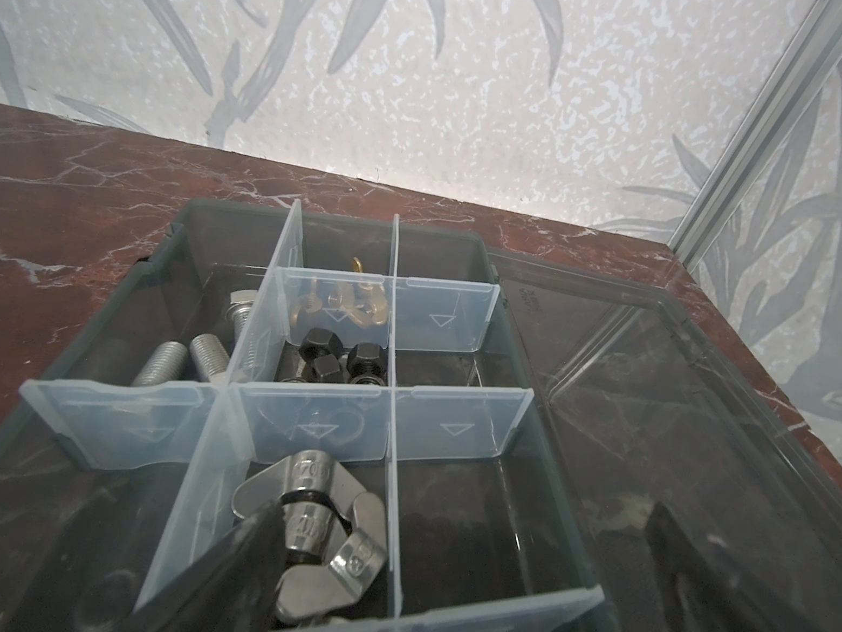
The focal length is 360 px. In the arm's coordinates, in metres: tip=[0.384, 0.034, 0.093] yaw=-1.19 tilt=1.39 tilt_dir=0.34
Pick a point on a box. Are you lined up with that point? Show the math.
Box: at (233, 236)
Going straight down, the gripper lands at: (425, 620)
Offset right in the image ~ -0.154 m
Offset up in the image ~ 0.179 m
Image right, in the arm's axes = (cos(yaw), sin(yaw)) = (cos(-1.19), sin(-1.19)) = (0.372, -0.928)
Image up, in the arm's axes = (-sin(yaw), cos(yaw)) = (0.928, 0.372)
Move = offset right * image right + offset up * image up = -0.154 * (0.372, -0.928) + 0.179 * (0.928, 0.372) = (0.109, 0.210) m
Target = tip + move = (0.384, 0.034) + (0.109, 0.210) = (0.493, 0.244) m
Distance to move = sqrt(0.109**2 + 0.210**2) = 0.237 m
Lined up (within 0.02 m)? 0.237 >= 0.02, so no
